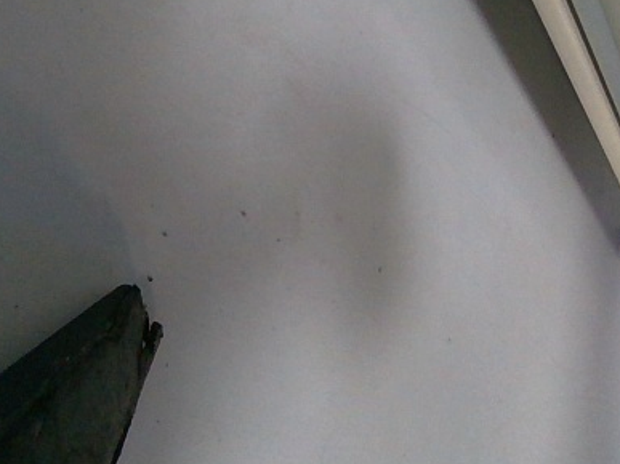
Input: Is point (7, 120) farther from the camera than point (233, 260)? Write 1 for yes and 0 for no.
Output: 0
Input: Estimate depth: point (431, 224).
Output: 7.2 in.
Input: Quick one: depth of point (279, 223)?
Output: 5.2 in.
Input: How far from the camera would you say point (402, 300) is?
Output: 6.8 in.
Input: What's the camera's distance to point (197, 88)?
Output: 4.5 in.
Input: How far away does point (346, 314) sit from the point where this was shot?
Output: 6.0 in.
